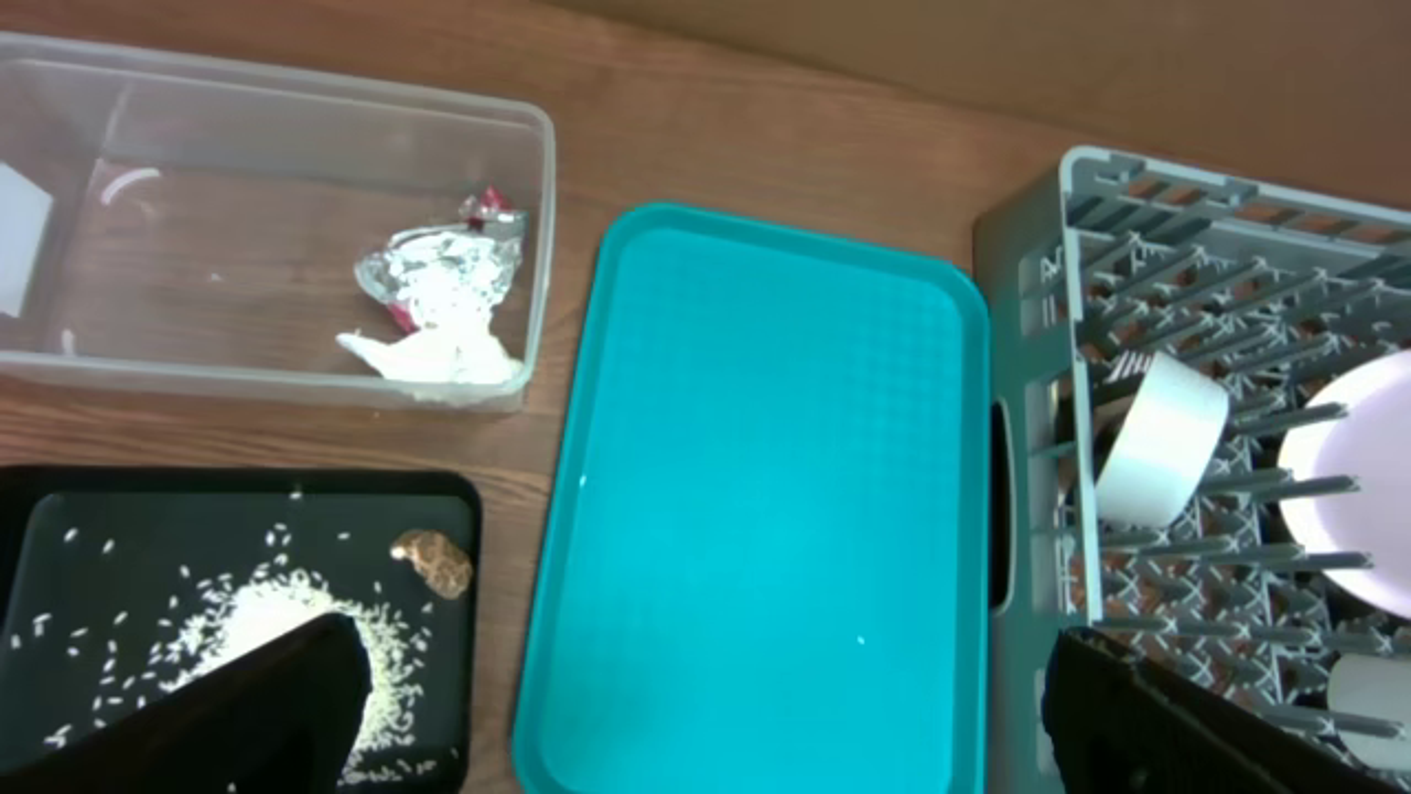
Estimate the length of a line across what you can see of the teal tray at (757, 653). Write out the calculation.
Actual size ~ 30.5 cm
Opposite edges: (554, 499), (986, 503)
Size in pixels = sqrt((986 - 554)**2 + (503 - 499)**2) = 432 px
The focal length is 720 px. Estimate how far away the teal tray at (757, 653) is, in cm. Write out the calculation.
Depth = focal length * actual size / size in pixels = 720 * 30.5 / 432 = 50.8 cm
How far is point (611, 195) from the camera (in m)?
0.539
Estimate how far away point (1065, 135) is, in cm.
64.1
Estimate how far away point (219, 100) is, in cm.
42.1
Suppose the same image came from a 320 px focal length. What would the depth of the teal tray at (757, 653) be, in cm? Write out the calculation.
Depth = focal length * actual size / size in pixels = 320 * 30.5 / 432 = 22.6 cm
